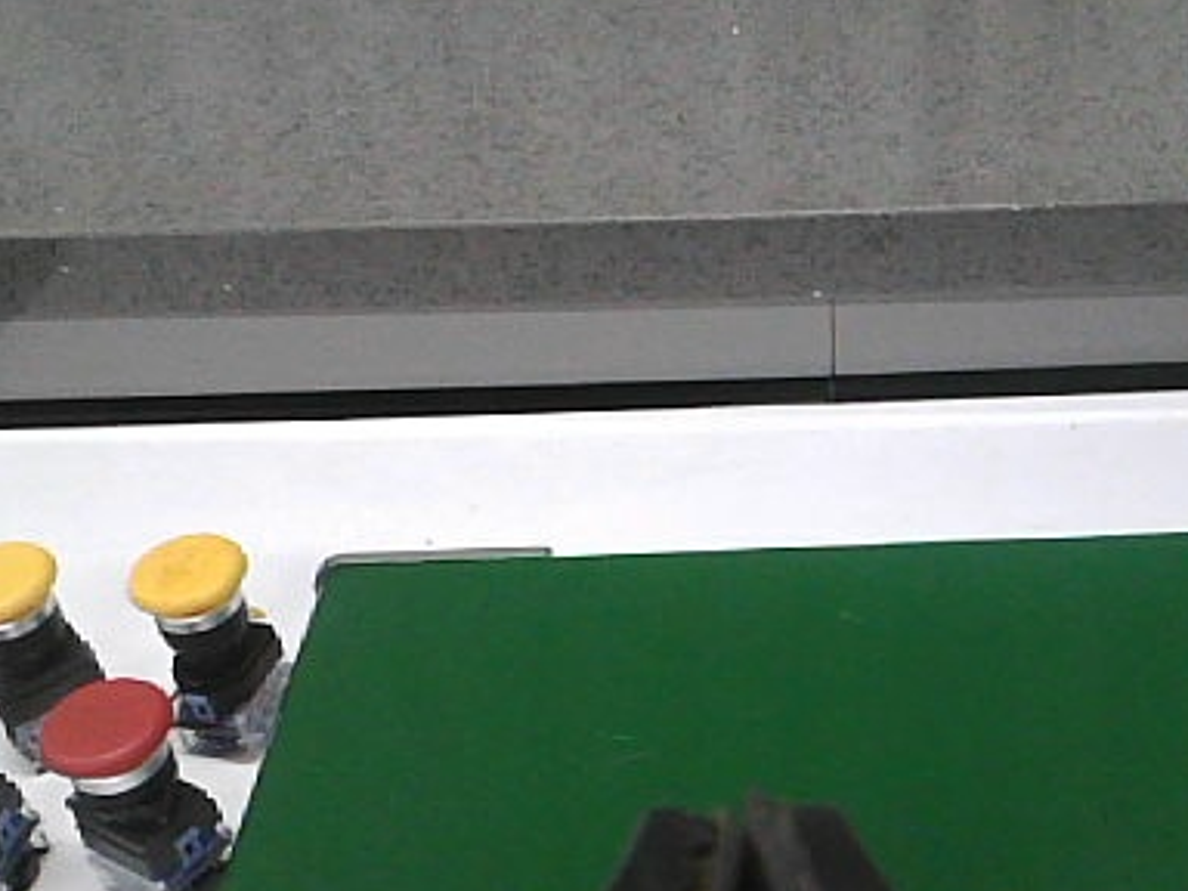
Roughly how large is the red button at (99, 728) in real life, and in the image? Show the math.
True size: about 3.7 cm
Edges: (44, 728), (168, 728)
Size in pixels = 168 - 44 = 124 px
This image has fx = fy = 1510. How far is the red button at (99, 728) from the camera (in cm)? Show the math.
Depth = focal length * true size / size in pixels = 1510 * 3.7 / 124 = 45.1 cm
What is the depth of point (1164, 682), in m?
0.446
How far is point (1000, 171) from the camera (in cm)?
63.2
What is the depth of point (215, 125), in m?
0.702
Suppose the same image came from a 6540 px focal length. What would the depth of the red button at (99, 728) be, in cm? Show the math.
Depth = focal length * true size / size in pixels = 6540 * 3.7 / 124 = 195.1 cm
